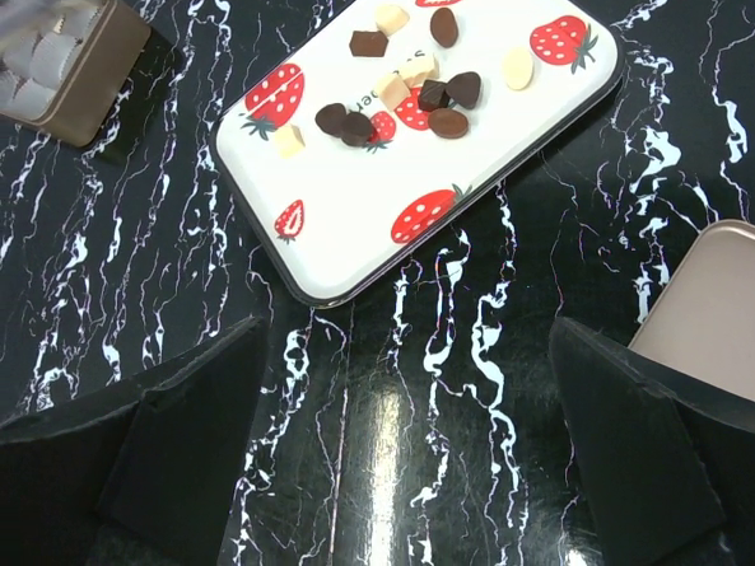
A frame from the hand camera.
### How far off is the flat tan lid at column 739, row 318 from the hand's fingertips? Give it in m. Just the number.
0.298

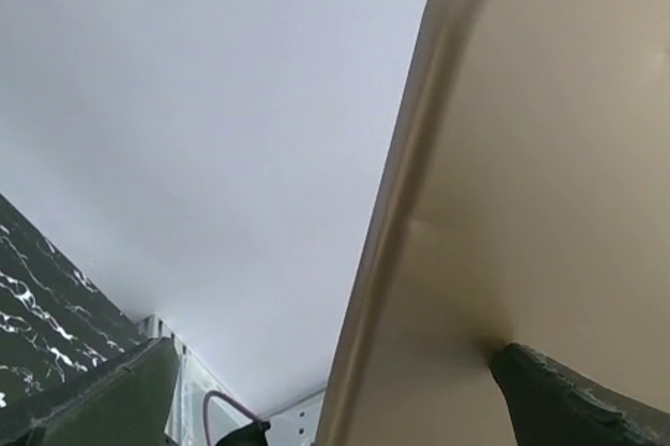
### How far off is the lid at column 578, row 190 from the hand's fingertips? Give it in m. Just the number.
0.071

